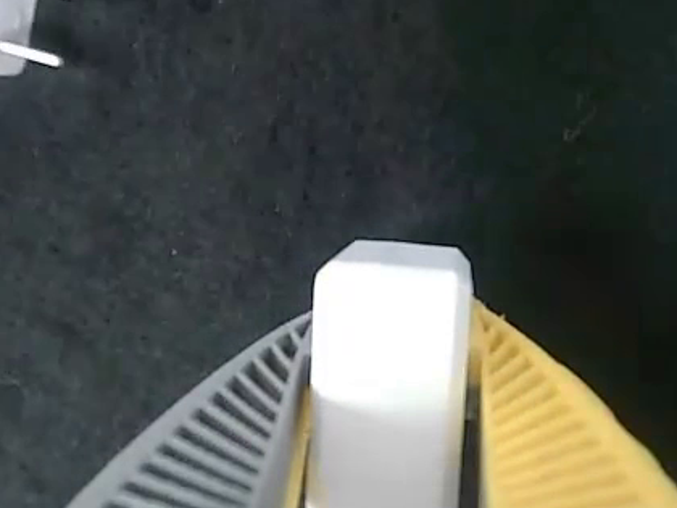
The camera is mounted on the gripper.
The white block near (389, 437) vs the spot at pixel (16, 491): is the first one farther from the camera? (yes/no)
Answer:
no
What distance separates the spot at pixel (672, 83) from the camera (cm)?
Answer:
11.9 cm
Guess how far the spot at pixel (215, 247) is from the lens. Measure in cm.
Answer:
14.4 cm
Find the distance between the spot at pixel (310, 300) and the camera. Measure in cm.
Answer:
14.0 cm
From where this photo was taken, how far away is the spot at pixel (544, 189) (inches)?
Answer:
5.0 in
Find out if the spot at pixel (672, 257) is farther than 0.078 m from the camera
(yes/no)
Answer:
yes
